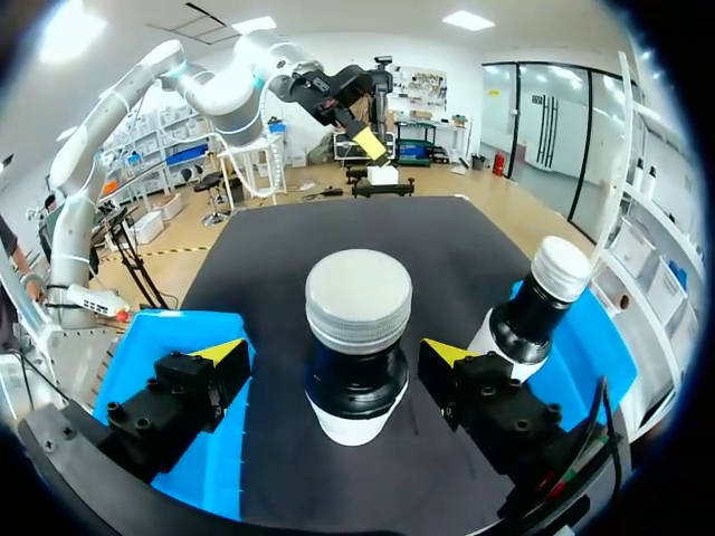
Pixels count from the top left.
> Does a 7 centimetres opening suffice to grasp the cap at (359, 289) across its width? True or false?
True
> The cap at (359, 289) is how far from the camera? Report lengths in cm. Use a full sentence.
Along the camera's viewing axis, the cap at (359, 289) is 8.1 centimetres out.
